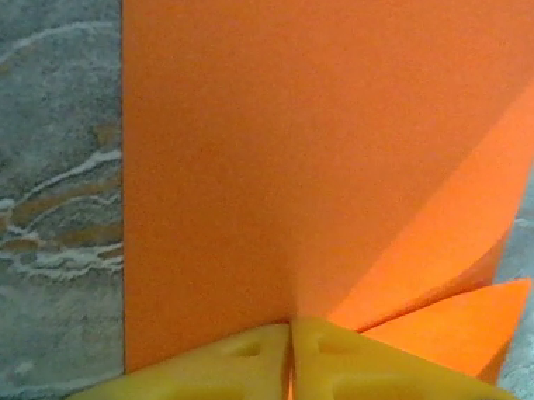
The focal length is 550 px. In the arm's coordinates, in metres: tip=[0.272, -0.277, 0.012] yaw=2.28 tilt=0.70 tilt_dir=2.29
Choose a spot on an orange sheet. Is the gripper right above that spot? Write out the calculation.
Orange sheet: at (352, 56)
Going straight down, the gripper lands at: (280, 347)
Gap right in the picture: about 0.013 m
Gap up in the picture: about 0.048 m
Picture right, in the arm's axes = (cos(yaw), sin(yaw)) = (cos(2.28), sin(2.28)) = (-0.651, 0.759)
Picture up, in the arm's axes = (-sin(yaw), cos(yaw)) = (-0.759, -0.651)
Move = gap right * picture right + gap up * picture up = 0.013 * (-0.651, 0.759) + 0.048 * (-0.759, -0.651) = (-0.045, -0.021) m
New position = tip + move = (0.272, -0.277) + (-0.045, -0.021) = (0.227, -0.298) m
Length of the move = sqrt((-0.045)^2 + (-0.021)^2) = 0.050 m
Lined up (within 0.02 m)? 0.050 >= 0.02, so no
